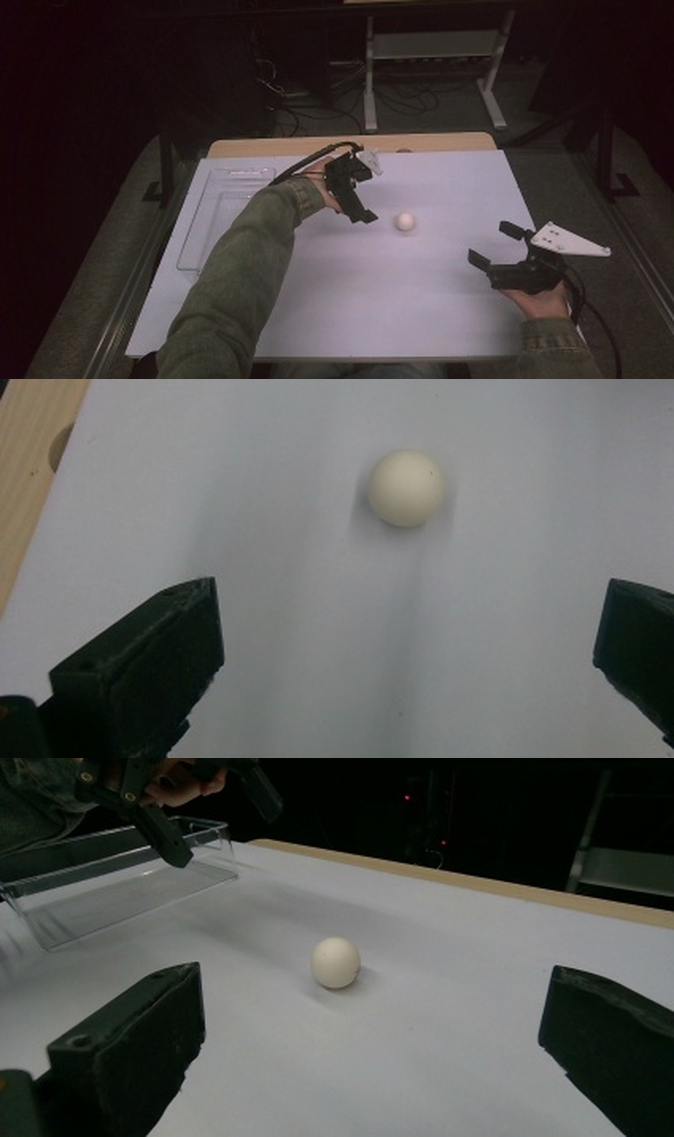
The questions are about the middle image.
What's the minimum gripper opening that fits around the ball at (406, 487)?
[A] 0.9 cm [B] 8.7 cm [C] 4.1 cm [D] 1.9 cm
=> [C] 4.1 cm
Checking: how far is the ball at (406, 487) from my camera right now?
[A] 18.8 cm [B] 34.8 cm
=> [A] 18.8 cm
